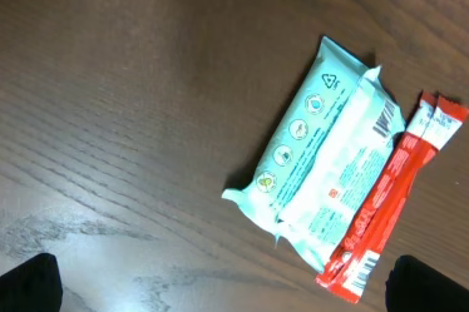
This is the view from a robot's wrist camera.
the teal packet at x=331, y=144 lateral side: right
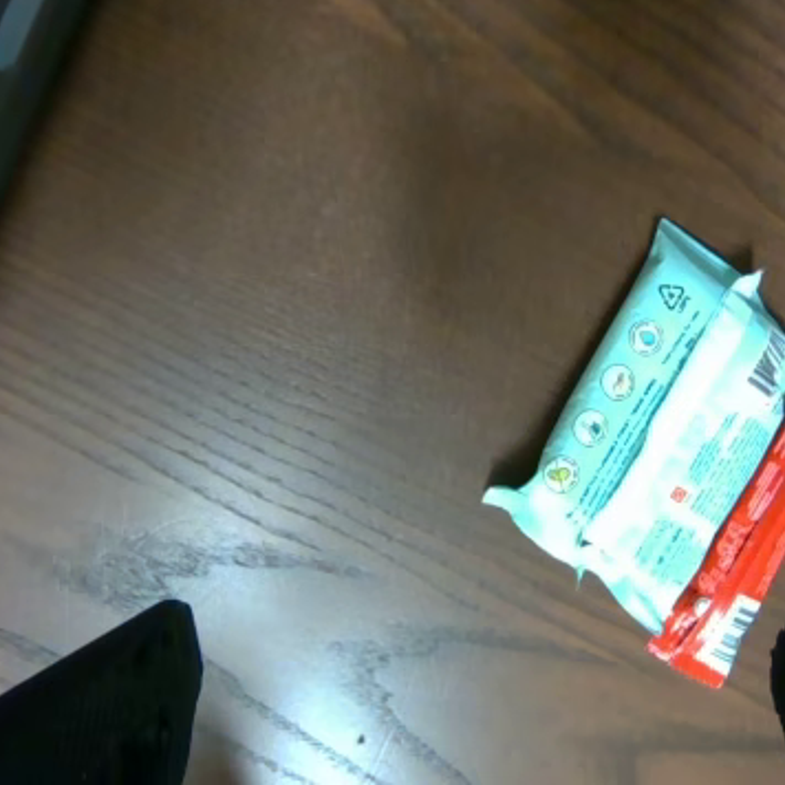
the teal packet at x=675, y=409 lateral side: right
